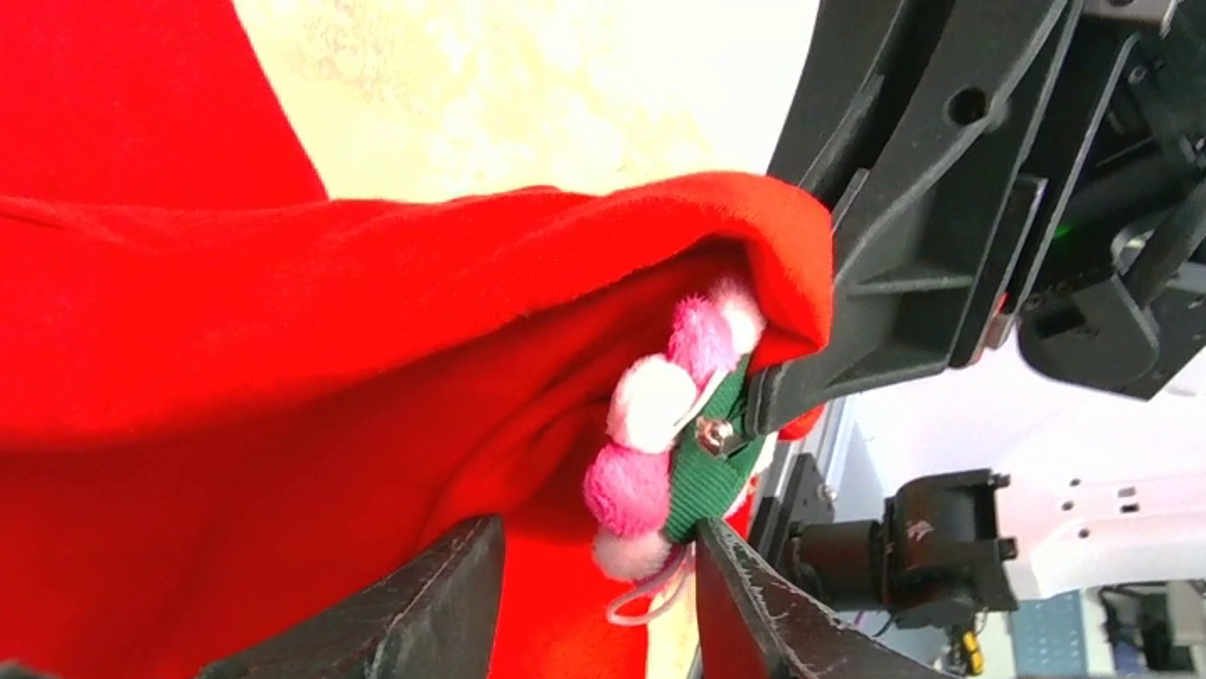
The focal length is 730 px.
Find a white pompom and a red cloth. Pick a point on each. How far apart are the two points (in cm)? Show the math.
White pompom: pixel (657, 391), depth ≈ 12.3 cm
Red cloth: pixel (250, 378), depth ≈ 12.5 cm
Difference across the image ≈ 7.0 cm
Depth difference = 12.5 - 12.3 = 0.2 cm
Total distance = √(difference across the image² + depth difference²) = √(7.0² + 0.2²) = 7.0 cm
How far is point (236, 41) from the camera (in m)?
0.221
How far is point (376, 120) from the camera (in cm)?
27.0
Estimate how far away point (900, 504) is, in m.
0.470
